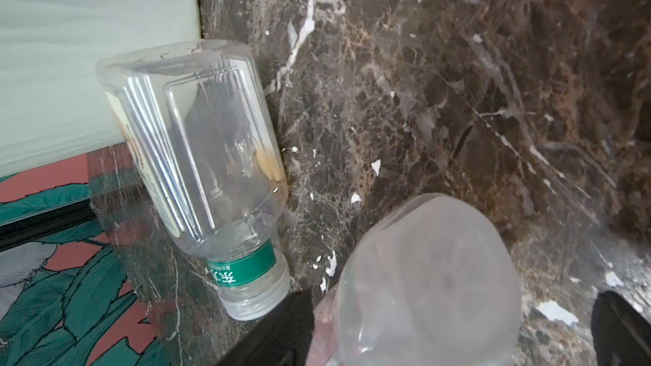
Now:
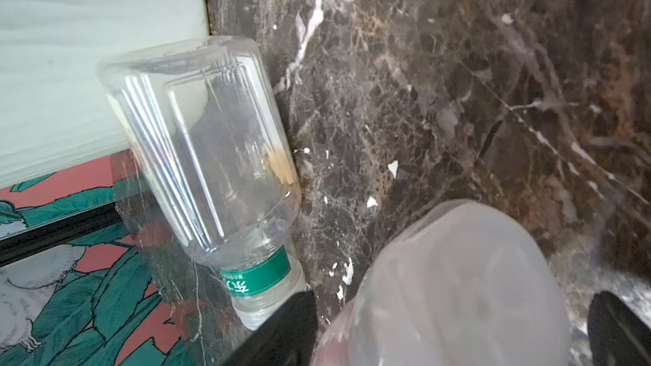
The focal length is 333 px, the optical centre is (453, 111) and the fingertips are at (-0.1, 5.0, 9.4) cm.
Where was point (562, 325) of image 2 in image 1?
[514, 299]
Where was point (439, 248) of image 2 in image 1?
[413, 233]
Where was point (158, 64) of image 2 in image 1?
[158, 66]
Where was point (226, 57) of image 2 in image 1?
[220, 61]
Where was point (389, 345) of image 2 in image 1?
[369, 313]
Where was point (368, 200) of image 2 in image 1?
[352, 196]
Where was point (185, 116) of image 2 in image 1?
[182, 115]
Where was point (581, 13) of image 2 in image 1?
[538, 37]
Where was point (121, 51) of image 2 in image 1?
[118, 51]
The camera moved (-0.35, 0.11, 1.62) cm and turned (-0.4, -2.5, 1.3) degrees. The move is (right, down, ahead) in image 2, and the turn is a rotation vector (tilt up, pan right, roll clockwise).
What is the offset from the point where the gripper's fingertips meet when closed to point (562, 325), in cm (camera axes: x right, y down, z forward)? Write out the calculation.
Match in image 1: (514, 299)
Lens distortion: small
Corrected for the turn = (514, 299) rotated by (0.4, 2.5, -1.3) degrees = (533, 296)
Parallax in x = 533 − 562 = -29 px
Pixels from centre = 533 − 453 = 80 px
Depth = (focal length × move right − pixels from centre × move ahead) / parallax = (333 × (-0.35) − 80 × 1.62) / (-29) = (-116.55 − 129.6) / (-29) = -246.15 / (-29) = 8.5 cm
Right of the camera ≈ 2.8 cm
Down from the camera ≈ 5.1 cm
Offset = (right, down, depth) − fingertips = (2.8, 5.1, 8.5) − (-0.1, 5.0, 9.4) = (2.9, 0.1, -0.9) cm
If I closed now, would that point be between the fingertips? maybe
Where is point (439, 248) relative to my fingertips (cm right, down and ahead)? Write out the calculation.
Match in image 1: (413, 233)
Lens distortion: small
Corrected for the turn = (413, 233) rotated by (0.4, 2.5, -1.3) degrees = (430, 231)
Parallax in y = 231 − 248 = -17 px
Pixels from centre = 231 − 111 = 120 px
Depth = (focal length × move down − pixels from centre × move ahead) / parallax = (333 × 0.11 − 120 × 1.62) / (-17) = (36.63 − 194.4) / (-17) = -157.77 / (-17) = 9.3 cm
Right of the camera ≈ -0.4 cm
Down from the camera ≈ 3.5 cm
Offset = (right, down, depth) − fingertips = (-0.4, 3.5, 9.3) − (-0.1, 5.0, 9.4) = (-0.3, -1.5, -0.1) cm
If I closed now, would that point be between the fingertips? maybe
